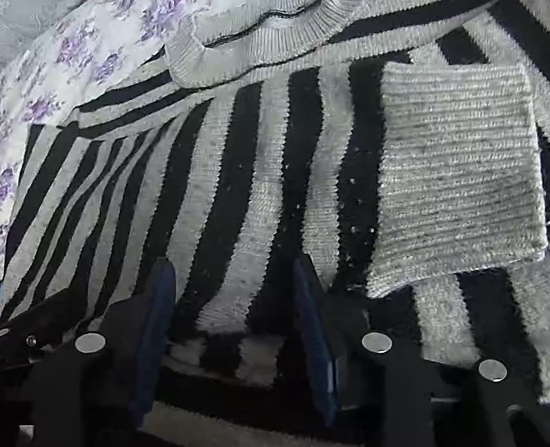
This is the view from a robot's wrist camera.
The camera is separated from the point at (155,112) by 23.5 cm.
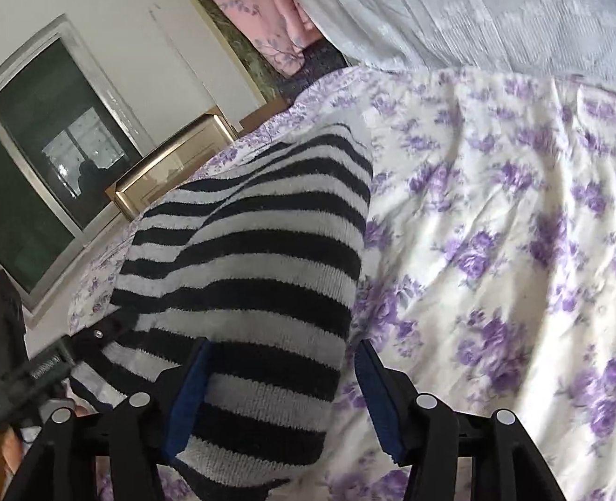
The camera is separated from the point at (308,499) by 10.7 cm.
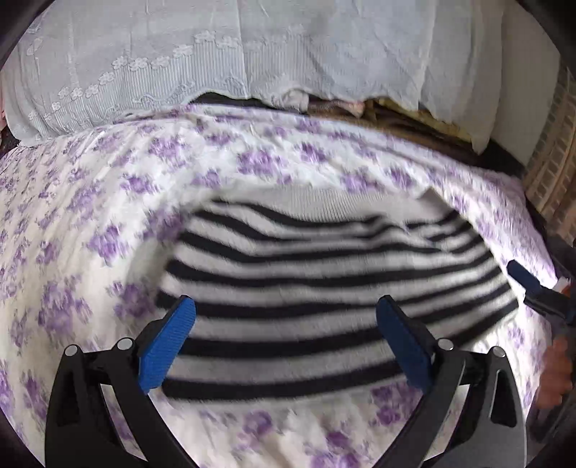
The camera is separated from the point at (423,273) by 19.7 cm.
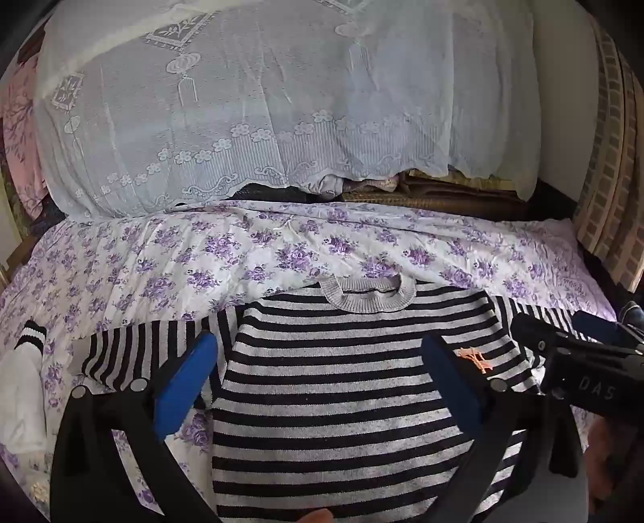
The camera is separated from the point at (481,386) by 6.0 cm.
